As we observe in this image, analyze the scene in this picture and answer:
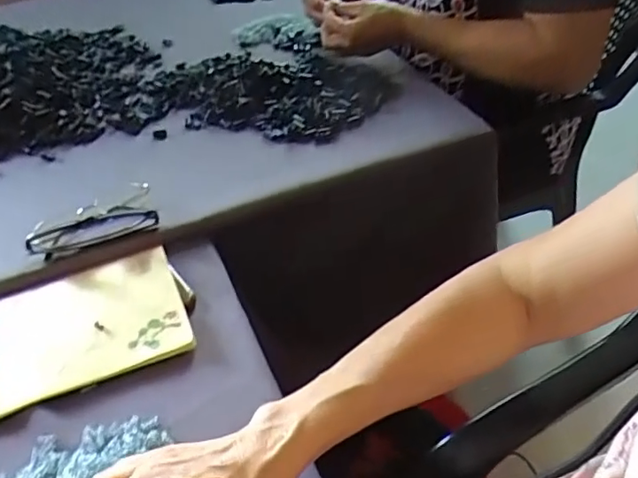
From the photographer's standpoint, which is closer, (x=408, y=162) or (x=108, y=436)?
(x=108, y=436)

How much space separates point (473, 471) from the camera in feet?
1.50

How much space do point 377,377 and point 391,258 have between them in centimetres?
36.0

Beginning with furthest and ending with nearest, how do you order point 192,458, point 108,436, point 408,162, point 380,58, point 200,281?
point 380,58
point 408,162
point 200,281
point 108,436
point 192,458

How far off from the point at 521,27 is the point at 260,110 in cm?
36.0

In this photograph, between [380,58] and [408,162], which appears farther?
[380,58]

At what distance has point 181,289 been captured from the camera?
0.55 meters

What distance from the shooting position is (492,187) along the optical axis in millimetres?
732

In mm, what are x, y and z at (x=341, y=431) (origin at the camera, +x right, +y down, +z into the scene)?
(15, 126, 369)

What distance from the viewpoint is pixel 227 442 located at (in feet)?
1.17

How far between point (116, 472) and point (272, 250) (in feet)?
1.13

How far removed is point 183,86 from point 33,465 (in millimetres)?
558

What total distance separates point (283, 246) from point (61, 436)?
1.018 ft

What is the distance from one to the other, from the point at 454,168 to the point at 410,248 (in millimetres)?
115

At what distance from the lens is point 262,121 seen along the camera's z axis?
29.23 inches

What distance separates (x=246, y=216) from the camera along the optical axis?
624mm

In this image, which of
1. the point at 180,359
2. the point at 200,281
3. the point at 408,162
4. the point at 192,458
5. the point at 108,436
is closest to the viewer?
the point at 192,458

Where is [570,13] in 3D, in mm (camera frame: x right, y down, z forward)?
(285, -256, 649)

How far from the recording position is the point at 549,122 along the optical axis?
0.83 meters

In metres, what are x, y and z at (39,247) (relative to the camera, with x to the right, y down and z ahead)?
(-0.291, 0.009, 0.581)

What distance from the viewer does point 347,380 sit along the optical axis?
1.239 ft

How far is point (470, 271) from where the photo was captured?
42.5cm

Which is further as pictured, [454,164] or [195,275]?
[454,164]
